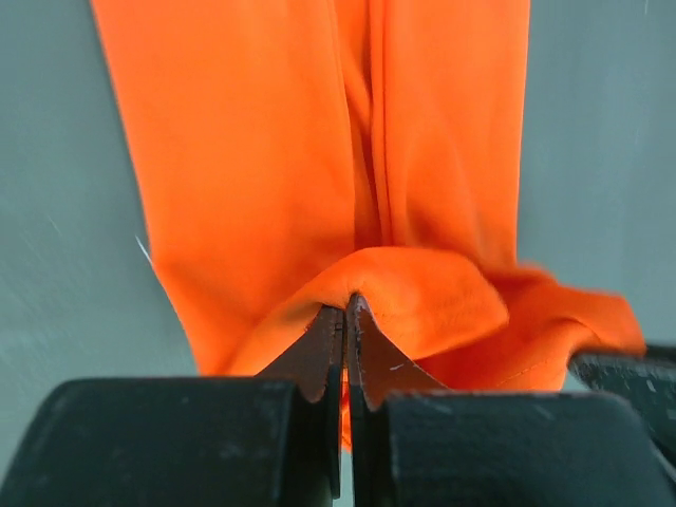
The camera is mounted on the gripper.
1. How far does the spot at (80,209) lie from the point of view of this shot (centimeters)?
17.1
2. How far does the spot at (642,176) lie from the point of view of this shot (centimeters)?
30.8
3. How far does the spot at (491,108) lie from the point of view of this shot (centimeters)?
23.0
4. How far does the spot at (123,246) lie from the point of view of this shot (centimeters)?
18.0
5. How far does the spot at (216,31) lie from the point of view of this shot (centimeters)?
17.0
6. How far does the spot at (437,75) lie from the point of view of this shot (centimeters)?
20.8
